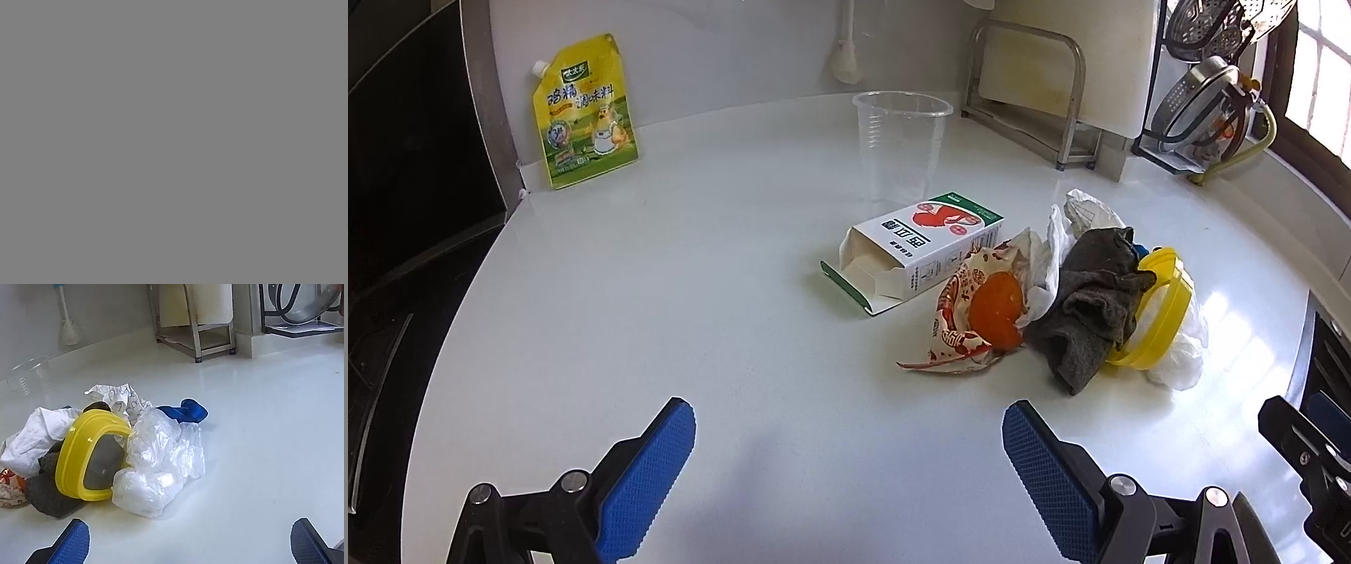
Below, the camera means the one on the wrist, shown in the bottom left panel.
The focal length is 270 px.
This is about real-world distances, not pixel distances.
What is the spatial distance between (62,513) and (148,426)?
0.100 metres

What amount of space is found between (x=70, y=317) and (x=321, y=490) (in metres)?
0.582

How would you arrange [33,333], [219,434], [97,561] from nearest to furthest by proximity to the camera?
[97,561]
[219,434]
[33,333]

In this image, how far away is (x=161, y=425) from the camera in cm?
20.4

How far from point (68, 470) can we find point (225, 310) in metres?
0.300

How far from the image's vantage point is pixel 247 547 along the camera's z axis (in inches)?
6.07

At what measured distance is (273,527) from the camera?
163 mm

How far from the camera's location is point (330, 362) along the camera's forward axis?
0.400 m

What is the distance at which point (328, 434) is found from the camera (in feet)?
0.778

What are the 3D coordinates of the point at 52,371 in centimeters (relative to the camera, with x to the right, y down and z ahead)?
(-27.7, -12.7, 57.0)

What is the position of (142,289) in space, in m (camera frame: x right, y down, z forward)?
(-0.072, -0.318, 0.572)

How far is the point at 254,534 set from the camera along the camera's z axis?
16.2 centimetres

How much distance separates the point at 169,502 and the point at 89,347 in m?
0.496

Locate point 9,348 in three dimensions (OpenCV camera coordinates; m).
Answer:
(-0.374, -0.182, 0.516)

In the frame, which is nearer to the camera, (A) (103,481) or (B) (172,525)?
(B) (172,525)

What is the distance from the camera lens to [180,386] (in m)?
0.383

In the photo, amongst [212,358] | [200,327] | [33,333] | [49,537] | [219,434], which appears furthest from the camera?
[33,333]

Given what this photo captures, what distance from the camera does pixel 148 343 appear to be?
632mm

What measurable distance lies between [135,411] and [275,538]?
16.6cm

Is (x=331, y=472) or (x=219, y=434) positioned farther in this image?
(x=219, y=434)

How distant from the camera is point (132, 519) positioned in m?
0.191

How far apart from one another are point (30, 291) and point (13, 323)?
3.20 inches

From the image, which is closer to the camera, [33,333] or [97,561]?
[97,561]
